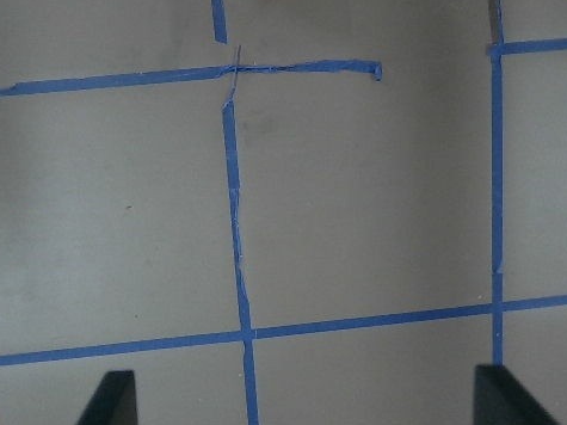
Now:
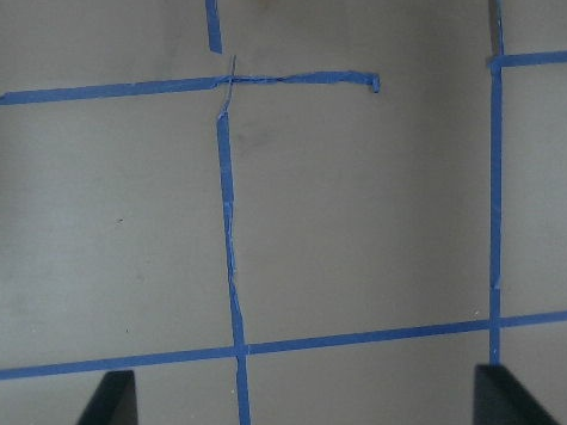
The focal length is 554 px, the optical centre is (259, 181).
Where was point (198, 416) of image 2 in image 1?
[206, 399]
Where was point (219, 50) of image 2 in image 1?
[224, 40]
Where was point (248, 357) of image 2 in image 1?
[255, 341]
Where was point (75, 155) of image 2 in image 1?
[85, 144]
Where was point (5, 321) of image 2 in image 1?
[17, 307]
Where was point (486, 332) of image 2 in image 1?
[489, 316]
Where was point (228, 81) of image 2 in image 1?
[233, 70]
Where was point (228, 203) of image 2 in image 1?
[234, 190]
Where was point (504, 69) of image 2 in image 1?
[503, 57]
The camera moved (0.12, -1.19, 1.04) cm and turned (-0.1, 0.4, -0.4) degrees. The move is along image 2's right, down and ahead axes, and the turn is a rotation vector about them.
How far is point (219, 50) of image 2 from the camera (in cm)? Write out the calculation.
In image 1: (224, 40)
Lens distortion: small
Without the rotation = (224, 40) rotated by (0.1, -0.4, 0.4) degrees = (221, 39)
Shift in y = 39 - 50 = -11 px
Pixels from centre = 39 - 181 = -142 px
Depth = (focal length × move down - pixels from centre × move ahead) / shift = (554 × (-1.19) - (-142) × 1.04) / (-11) = (-659.26 - (-147.68)) / (-11) = -511.58 / (-11) = 46.5 cm
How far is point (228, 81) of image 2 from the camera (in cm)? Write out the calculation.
In image 1: (233, 70)
Lens distortion: small
Without the rotation = (233, 70) rotated by (0.1, -0.4, 0.4) degrees = (230, 69)
Shift in y = 69 - 81 = -12 px
Pixels from centre = 69 - 181 = -112 px
Depth = (focal length × move down - pixels from centre × move ahead) / shift = (554 × (-1.19) - (-112) × 1.04) / (-12) = (-659.26 - (-116.48)) / (-12) = -542.78 / (-12) = 45.2 cm
